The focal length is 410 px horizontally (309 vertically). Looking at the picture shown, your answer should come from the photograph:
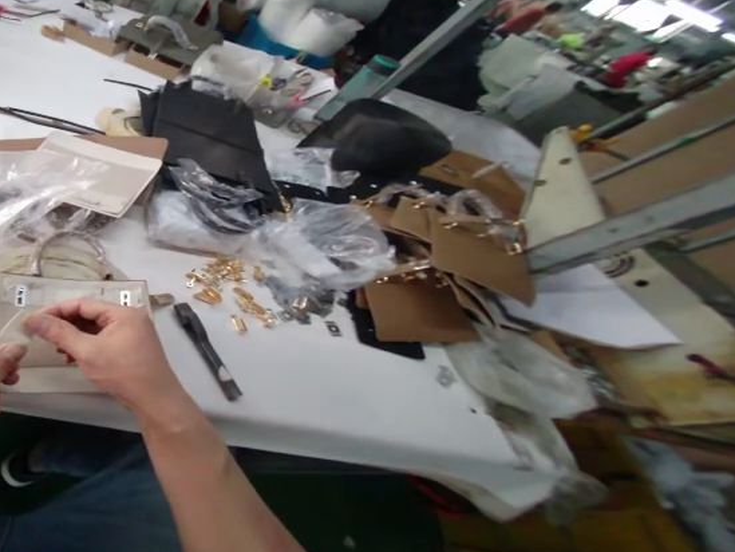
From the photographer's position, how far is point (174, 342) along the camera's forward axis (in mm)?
507

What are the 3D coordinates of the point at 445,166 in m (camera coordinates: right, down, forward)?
(0.211, -0.430, 1.579)

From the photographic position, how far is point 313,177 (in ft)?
3.214

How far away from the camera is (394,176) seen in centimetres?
106.3

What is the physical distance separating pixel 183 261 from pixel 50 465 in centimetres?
68.2

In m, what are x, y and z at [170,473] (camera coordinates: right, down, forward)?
(-0.130, 0.207, 0.318)

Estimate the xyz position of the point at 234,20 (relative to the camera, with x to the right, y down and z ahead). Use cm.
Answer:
(-77.6, -253.5, 309.0)

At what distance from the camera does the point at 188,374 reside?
1.636ft

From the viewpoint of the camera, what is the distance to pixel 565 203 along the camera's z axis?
3.694 feet

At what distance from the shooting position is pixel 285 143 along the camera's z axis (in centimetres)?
107.8

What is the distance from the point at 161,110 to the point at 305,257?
45.8 centimetres

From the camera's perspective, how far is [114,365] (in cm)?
28.9

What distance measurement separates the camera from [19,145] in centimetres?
48.8

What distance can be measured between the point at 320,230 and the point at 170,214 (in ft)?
0.713

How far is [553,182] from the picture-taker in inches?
47.55
